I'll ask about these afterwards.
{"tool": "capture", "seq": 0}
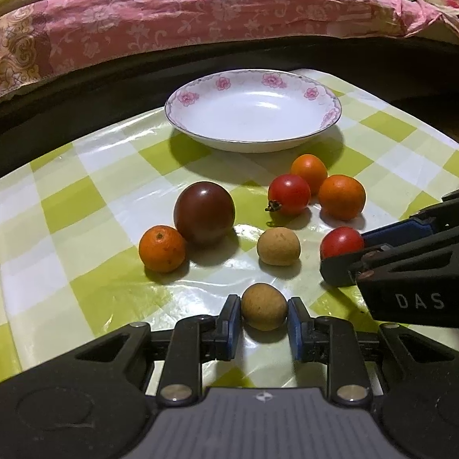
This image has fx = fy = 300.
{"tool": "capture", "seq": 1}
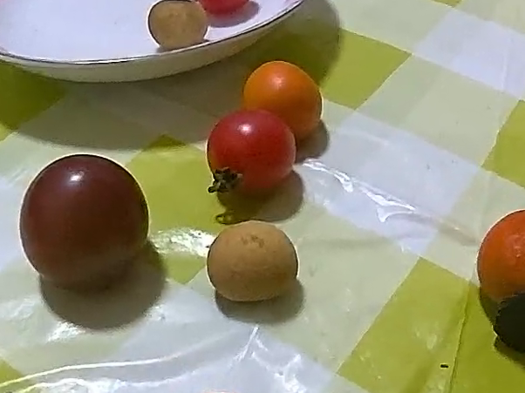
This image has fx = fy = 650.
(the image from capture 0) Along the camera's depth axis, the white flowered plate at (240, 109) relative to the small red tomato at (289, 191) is farther.
